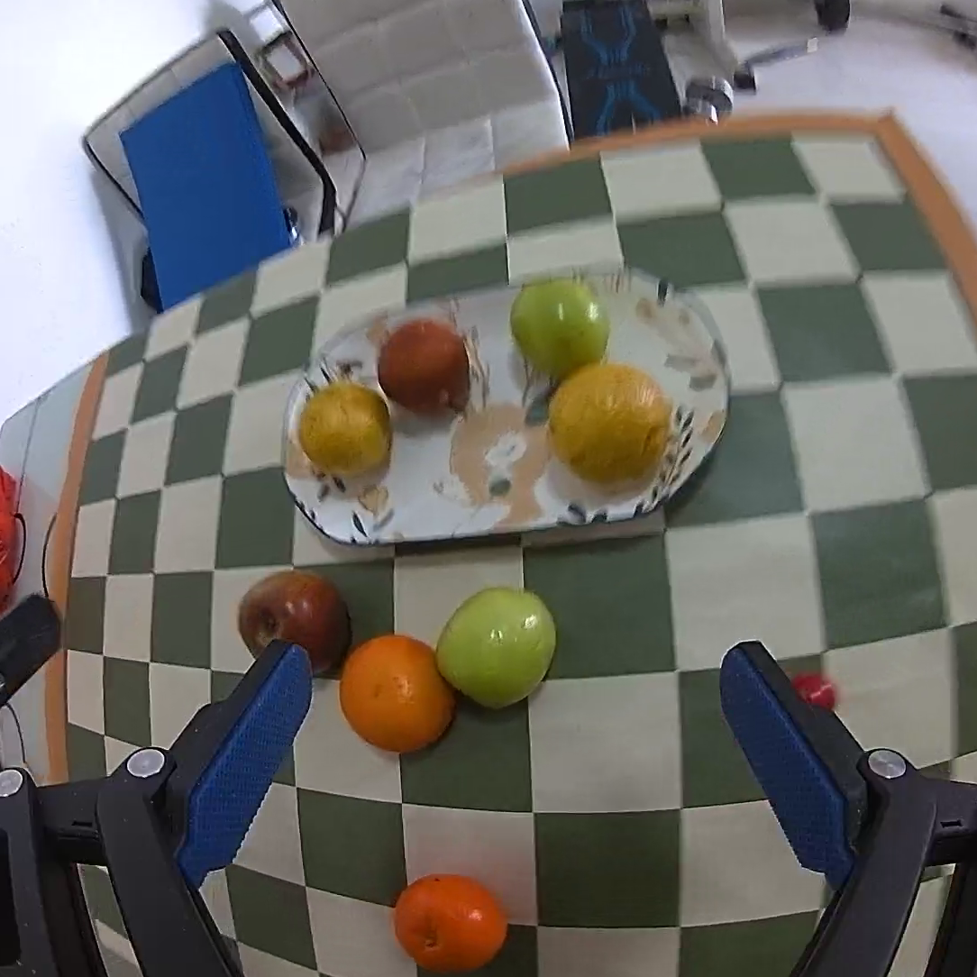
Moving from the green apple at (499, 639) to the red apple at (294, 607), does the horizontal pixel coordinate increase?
No
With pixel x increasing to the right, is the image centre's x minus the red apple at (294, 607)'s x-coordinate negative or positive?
Positive
